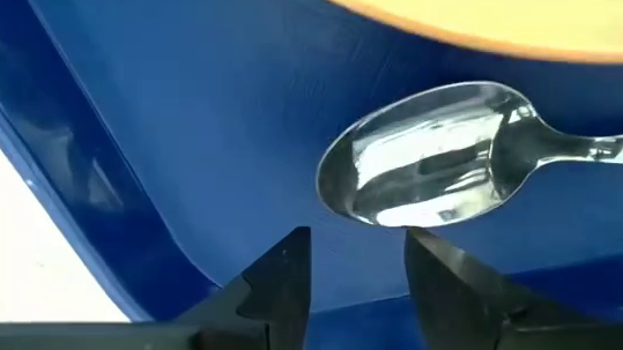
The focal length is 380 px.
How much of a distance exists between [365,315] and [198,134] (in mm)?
99

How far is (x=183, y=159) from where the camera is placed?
14.4 centimetres

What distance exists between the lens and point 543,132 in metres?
0.107

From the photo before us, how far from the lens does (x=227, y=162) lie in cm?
14.1

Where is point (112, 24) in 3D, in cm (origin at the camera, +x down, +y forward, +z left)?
(-5.1, 12.9, 6.7)

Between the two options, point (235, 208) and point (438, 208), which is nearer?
point (438, 208)

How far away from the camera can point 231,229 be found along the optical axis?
152mm

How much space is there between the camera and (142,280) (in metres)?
0.145

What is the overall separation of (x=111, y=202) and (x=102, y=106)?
0.118 feet

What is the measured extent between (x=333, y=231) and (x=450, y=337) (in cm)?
6.7

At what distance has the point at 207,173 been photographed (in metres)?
0.144

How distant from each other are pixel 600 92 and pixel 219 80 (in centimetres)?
11.7

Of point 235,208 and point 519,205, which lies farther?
point 235,208

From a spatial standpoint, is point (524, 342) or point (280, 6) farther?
point (280, 6)

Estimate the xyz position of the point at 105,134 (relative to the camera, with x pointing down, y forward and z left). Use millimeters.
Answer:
(-15, 144, 77)

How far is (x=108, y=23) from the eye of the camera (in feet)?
0.425

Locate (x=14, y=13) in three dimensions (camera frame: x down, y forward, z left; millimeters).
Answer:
(-53, 127, 97)

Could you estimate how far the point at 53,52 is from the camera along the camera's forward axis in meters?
0.135

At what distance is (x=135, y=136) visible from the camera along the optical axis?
0.472 feet

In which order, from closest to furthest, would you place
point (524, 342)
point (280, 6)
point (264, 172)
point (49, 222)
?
point (524, 342) → point (280, 6) → point (264, 172) → point (49, 222)

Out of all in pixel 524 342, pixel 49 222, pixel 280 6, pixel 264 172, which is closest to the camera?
pixel 524 342

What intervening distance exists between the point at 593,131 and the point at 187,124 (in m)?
0.133
